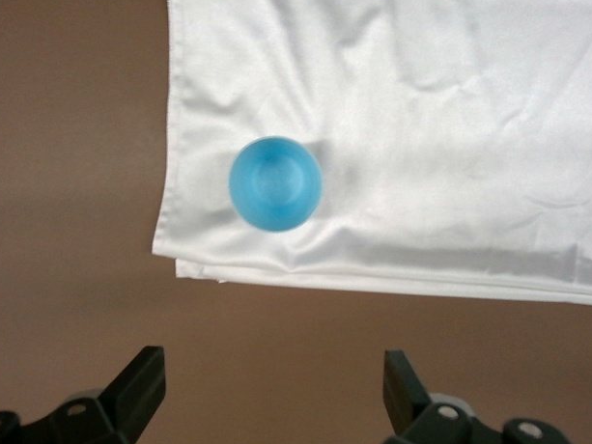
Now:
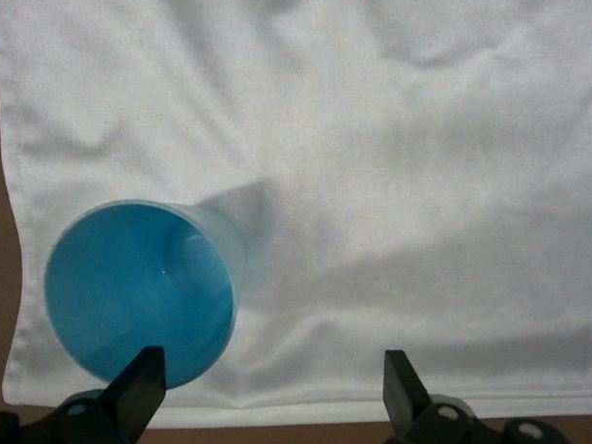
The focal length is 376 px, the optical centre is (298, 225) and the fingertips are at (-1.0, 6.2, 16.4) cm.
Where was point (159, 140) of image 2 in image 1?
[264, 109]
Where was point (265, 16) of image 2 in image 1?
[338, 48]
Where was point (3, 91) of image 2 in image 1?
[175, 66]
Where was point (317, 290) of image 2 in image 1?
[343, 209]
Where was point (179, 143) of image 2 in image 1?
[275, 112]
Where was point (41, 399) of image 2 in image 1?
[174, 253]
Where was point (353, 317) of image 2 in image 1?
[361, 227]
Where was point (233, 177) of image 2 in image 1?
[304, 136]
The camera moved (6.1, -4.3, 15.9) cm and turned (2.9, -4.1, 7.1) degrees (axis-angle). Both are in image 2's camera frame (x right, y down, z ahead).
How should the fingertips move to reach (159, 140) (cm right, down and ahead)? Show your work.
Same point in image 1: (264, 109)
Lens distortion: small
Without the rotation = (264, 109) rotated by (-2.9, 4.1, -7.1) degrees = (279, 133)
Disparity in x = 279 - 159 = 120 px
Pixels from centre = 279 - 298 = -19 px
Depth = (focal length * move right - pixels from centre * move ahead) / disparity = (376 * 6.1 - (-19) * 15.9) / 120 = (2293.6 - (-302.1)) / 120 = 2595.7 / 120 = 21.6 cm
Right of the camera = (x - centre x) * depth / focal length = (159 - 298) * 21.6 / 376 = -8.0 cm
Down from the camera = (y - centre y) * depth / focal length = (140 - 225) * 21.6 / 376 = -4.9 cm
From the fingertips = (right, down, depth) - fingertips = (-8.0, -4.9, 21.6) - (-1.0, 6.2, 16.4) = (-7.0, -11.1, 5.2) cm
Would the fingertips close on that exact spot? no
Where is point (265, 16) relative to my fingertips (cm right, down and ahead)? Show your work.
Same point in image 1: (338, 48)
Lens distortion: small
Without the rotation = (338, 48) rotated by (-2.9, 4.1, -7.1) degrees = (343, 64)
Disparity in x = 343 - 265 = 78 px
Pixels from centre = 343 - 298 = 45 px
Depth = (focal length * move right - pixels from centre * move ahead) / disparity = (376 * 6.1 - 45 * 15.9) / 78 = (2293.6 - 715.5) / 78 = 1578.1 / 78 = 20.2 cm
Right of the camera = (x - centre x) * depth / focal length = (265 - 298) * 20.2 / 376 = -1.8 cm
Down from the camera = (y - centre y) * depth / focal length = (16 - 225) * 20.2 / 376 = -11.2 cm
From the fingertips = (right, down, depth) - fingertips = (-1.8, -11.2, 20.2) - (-1.0, 6.2, 16.4) = (-0.8, -17.4, 3.8) cm
Would the fingertips close on that exact spot? no
